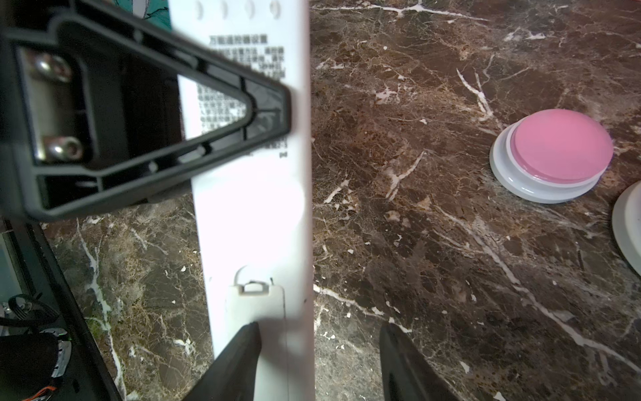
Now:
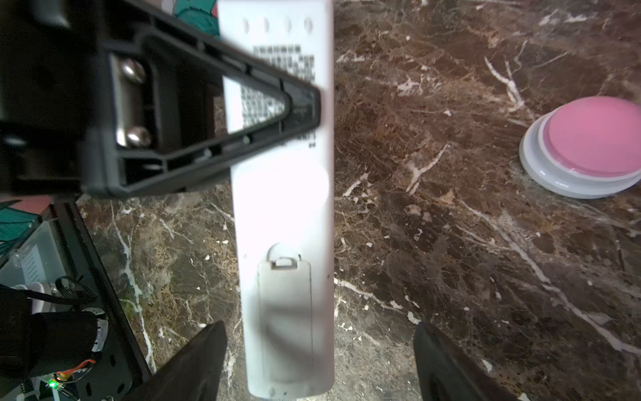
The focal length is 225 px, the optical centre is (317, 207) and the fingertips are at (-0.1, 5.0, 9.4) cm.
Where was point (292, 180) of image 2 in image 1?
[263, 196]
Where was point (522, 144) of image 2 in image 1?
[492, 152]
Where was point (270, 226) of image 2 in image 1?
[239, 247]
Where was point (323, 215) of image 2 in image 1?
[297, 234]
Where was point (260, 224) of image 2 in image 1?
[227, 245]
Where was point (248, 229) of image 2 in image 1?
[213, 251]
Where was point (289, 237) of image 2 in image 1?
[260, 259]
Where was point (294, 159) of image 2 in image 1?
[263, 170]
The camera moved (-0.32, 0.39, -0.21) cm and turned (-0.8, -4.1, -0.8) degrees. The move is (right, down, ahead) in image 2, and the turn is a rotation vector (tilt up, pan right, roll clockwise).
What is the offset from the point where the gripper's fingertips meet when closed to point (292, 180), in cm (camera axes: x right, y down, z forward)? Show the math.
Same point in image 1: (263, 196)
Lens distortion: small, but non-square pixels can throw off triangulation
Depth by eye ≈ 10.0 cm
Right of the camera = (x − centre x) × depth ÷ focal length = (292 − 317) × 10.0 ÷ 225 = -1.1 cm
Down from the camera = (y − centre y) × depth ÷ focal length = (180 − 207) × 10.0 ÷ 225 = -1.2 cm
Offset = (right, down, depth) − fingertips = (-1.1, -1.2, 10.0) − (-0.1, 5.0, 9.4) = (-1.0, -6.2, 0.6) cm
Would closing now pinch that exact spot? no
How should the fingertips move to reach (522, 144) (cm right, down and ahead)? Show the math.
Same point in image 1: (492, 152)
Lens distortion: small
Corrected for the turn = (492, 152) rotated by (0.8, 4.1, 0.8) degrees = (521, 148)
Disparity in y = 148 − 144 = 4 px, too small to triangulate
Depth by eye ≈ 22.4 cm
Right of the camera ≈ 20.5 cm
Down from the camera ≈ -5.9 cm
Offset = (right, down, depth) − fingertips = (20.5, -5.9, 22.4) − (-0.1, 5.0, 9.4) = (20.6, -10.9, 13.0) cm
Would closing now pinch that exact spot? no
